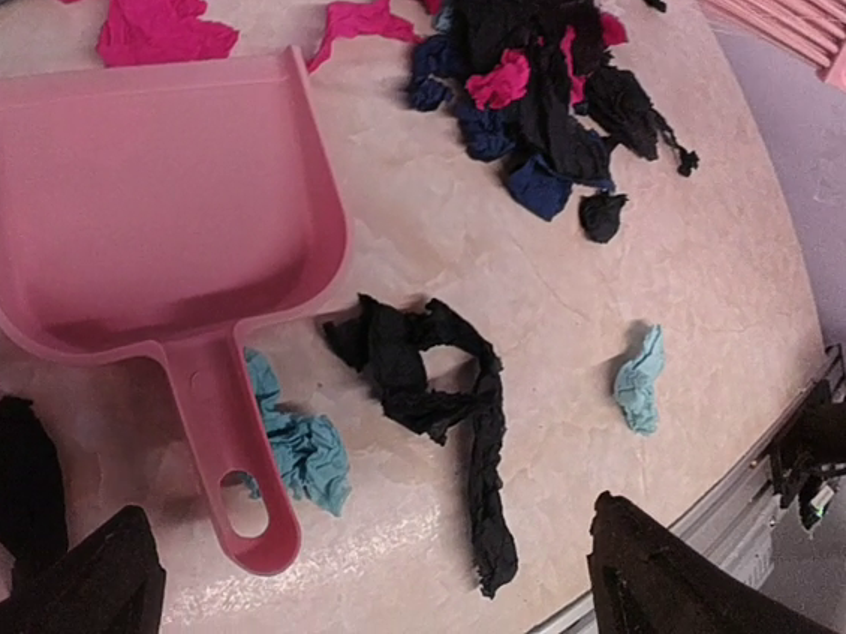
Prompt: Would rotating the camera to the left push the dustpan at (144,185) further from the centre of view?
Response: no

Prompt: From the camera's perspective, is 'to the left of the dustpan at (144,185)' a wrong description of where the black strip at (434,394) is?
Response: yes

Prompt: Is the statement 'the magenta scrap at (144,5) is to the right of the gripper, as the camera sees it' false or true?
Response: false

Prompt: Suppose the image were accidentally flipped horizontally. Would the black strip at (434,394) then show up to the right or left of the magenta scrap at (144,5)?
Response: left

